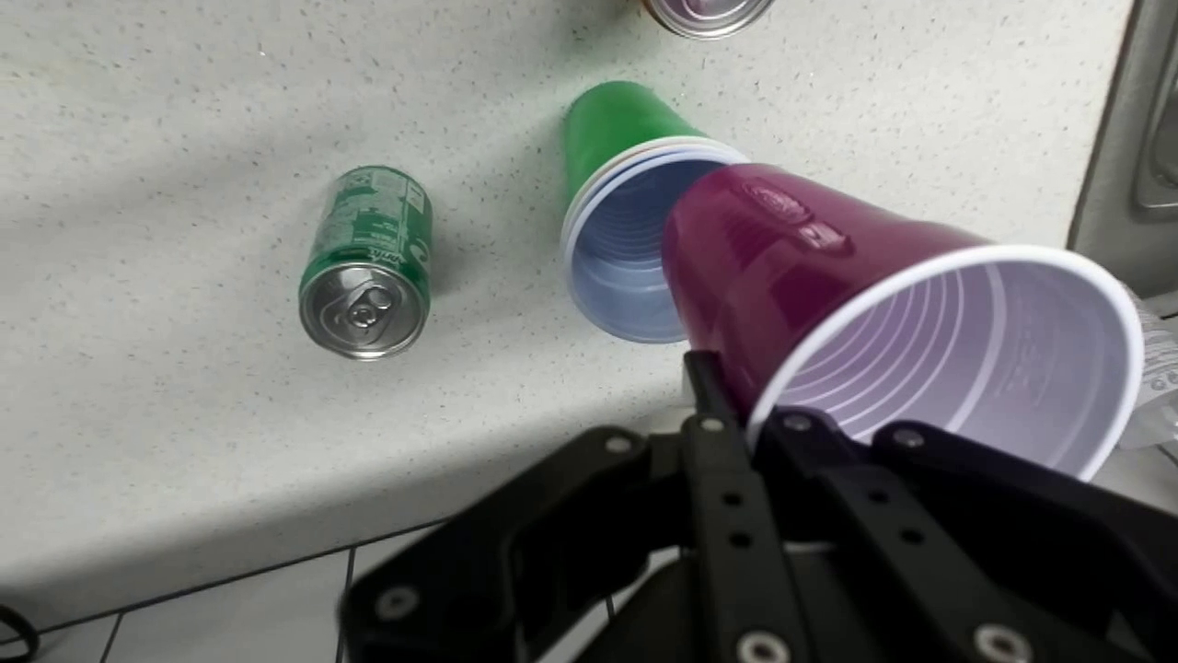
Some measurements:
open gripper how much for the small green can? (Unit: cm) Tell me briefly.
roughly 5.4 centimeters
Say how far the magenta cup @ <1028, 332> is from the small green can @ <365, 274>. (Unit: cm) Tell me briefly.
roughly 24.5 centimeters
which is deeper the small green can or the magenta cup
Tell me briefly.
I'd go with the small green can.
